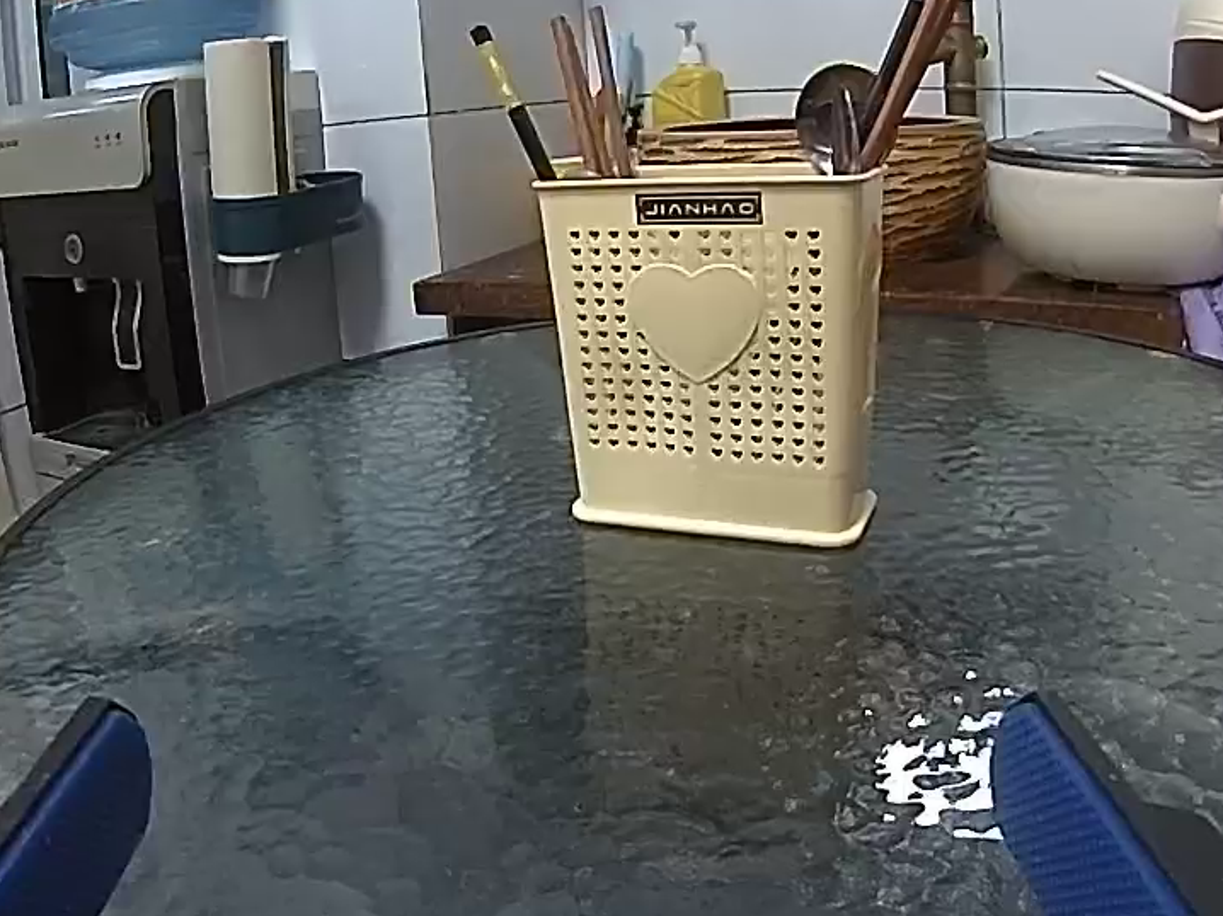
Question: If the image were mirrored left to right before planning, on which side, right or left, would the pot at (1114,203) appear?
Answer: left

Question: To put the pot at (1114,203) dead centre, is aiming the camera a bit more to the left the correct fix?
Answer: no

